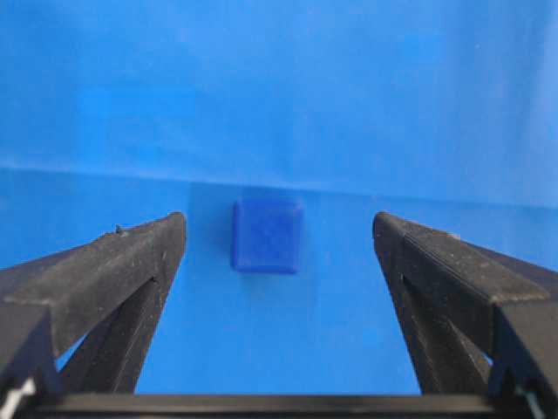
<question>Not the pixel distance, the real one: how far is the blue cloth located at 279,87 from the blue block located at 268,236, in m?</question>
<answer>Approximately 0.096 meters.</answer>
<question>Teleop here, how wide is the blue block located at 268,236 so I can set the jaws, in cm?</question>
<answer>3.7 centimeters or so.</answer>
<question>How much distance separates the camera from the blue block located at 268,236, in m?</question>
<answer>Roughly 0.303 meters.</answer>
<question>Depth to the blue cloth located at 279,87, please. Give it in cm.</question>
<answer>Somewhere near 33.8 centimeters.</answer>
